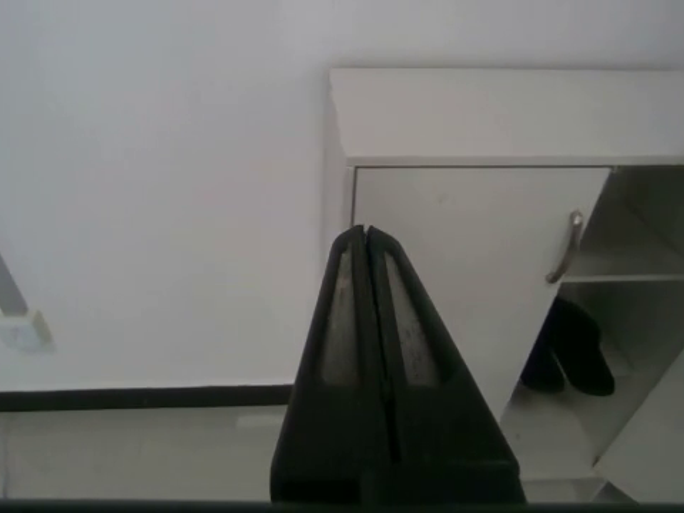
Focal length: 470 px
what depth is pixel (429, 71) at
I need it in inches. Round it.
23 in
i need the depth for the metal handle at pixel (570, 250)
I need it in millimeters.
471 mm
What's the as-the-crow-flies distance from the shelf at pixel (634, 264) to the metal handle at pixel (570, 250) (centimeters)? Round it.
22 cm
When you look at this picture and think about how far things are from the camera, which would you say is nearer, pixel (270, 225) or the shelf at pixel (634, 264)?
The shelf at pixel (634, 264)
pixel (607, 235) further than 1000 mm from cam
No
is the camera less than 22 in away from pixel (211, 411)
No
